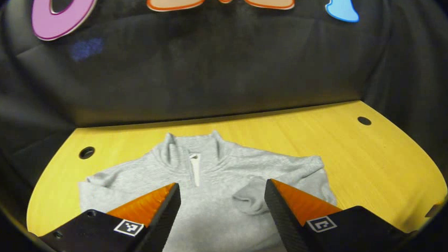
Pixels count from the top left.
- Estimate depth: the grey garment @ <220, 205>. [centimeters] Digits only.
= 23.8
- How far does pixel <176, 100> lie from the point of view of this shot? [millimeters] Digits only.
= 429
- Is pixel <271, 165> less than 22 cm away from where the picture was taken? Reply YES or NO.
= NO
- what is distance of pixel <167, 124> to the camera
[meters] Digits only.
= 0.465
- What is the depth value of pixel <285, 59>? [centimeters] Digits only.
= 40.5
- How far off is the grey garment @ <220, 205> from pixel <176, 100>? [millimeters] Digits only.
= 311
